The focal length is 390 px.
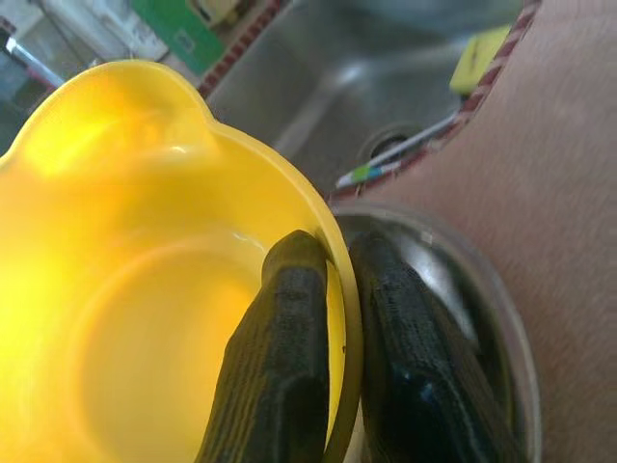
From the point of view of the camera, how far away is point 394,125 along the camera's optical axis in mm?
479

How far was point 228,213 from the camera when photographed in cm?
13.2

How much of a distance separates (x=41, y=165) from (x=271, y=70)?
0.454 m

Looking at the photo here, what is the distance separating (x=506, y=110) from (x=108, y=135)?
16.5 centimetres

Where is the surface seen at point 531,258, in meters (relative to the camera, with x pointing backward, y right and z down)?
(-0.130, 0.075, 0.011)

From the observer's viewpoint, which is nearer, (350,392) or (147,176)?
(350,392)

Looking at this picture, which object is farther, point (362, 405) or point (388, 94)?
point (388, 94)

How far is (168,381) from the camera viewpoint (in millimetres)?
134

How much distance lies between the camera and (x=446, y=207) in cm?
16.2

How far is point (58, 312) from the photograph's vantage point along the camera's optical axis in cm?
15.0

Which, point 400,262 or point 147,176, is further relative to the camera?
point 147,176

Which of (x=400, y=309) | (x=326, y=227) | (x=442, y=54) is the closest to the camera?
(x=400, y=309)

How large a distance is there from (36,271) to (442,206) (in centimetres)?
16.2

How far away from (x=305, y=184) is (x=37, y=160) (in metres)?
0.102

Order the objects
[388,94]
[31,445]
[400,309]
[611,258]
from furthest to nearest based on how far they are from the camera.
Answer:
[388,94] > [31,445] > [611,258] > [400,309]

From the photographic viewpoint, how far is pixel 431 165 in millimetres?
181

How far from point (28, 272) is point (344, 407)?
135 mm

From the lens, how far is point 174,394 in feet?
0.435

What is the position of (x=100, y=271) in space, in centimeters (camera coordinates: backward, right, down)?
(-15.2, -8.2, 1.7)

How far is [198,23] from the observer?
50.7 cm

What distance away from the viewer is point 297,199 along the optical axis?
0.091m

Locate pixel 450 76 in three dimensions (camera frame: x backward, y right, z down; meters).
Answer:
(-0.454, 0.167, -0.176)

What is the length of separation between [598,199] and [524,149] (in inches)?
1.45
